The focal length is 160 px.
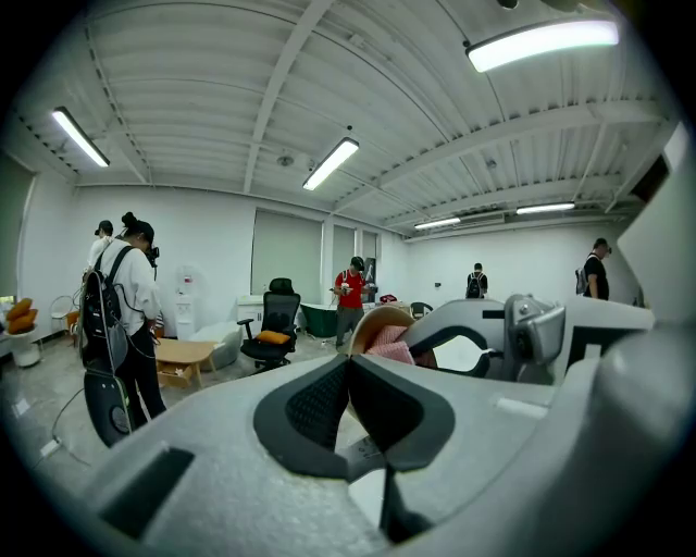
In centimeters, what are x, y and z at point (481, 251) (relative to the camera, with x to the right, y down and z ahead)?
(356.4, -56.4, 369.3)

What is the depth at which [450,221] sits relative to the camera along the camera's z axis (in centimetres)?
339.7

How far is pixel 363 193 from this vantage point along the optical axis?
9.357ft

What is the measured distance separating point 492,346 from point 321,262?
3.765 metres

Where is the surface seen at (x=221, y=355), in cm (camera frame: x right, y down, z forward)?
(-155.3, 100.9, 158.6)

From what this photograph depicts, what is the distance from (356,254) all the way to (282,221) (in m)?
2.030

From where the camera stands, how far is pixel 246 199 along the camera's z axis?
269.6cm

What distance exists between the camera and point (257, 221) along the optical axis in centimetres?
291.9

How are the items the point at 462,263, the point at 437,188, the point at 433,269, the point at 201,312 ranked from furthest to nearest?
the point at 433,269 → the point at 462,263 → the point at 437,188 → the point at 201,312

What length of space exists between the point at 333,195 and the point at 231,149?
80.91 inches

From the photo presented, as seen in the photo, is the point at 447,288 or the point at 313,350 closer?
the point at 313,350

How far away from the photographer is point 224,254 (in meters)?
2.484

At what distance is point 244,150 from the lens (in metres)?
1.686

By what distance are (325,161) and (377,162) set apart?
0.872 m

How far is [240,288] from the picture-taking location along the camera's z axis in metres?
2.657

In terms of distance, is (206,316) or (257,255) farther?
(257,255)

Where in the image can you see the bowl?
[372,325]

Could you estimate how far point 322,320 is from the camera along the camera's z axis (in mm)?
2924
